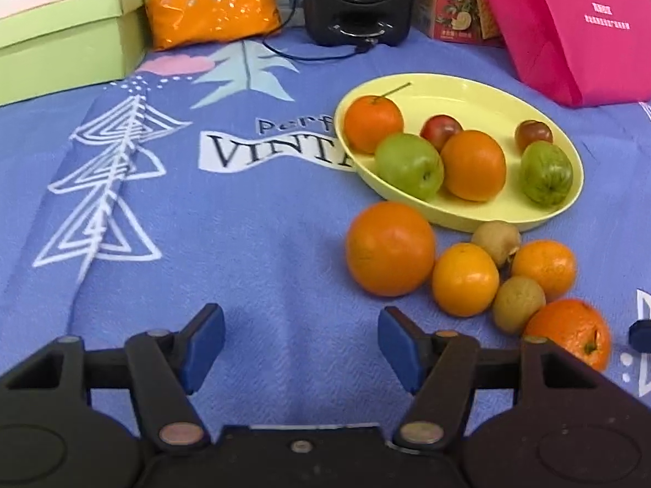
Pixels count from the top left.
Q: Looking at the picture, what's the actual width of the large orange at pixel (x=389, y=240)? (Unit: mm)
A: 41 millimetres
Q: For the large orange at pixel (x=389, y=240) and the yellow plate, which is farther from the camera?
A: the yellow plate
Q: distance the large orange at pixel (x=389, y=240) and the green box at pixel (x=90, y=38)
(Unit: mm)
A: 356 millimetres
